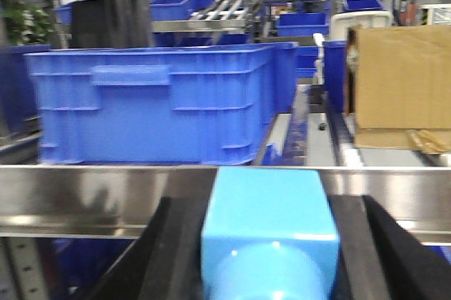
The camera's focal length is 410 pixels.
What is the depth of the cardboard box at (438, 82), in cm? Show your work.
True span ≈ 19.0 cm
Edge pixels: (438, 25), (438, 152)
Span in pixels = 152 - 25 = 127 px
Distance = focal length · true span / span in pixels = 410 · 19.0 / 127 = 61.3 cm
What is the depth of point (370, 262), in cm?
8.9
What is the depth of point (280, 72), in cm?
90.5
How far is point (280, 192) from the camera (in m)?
0.107
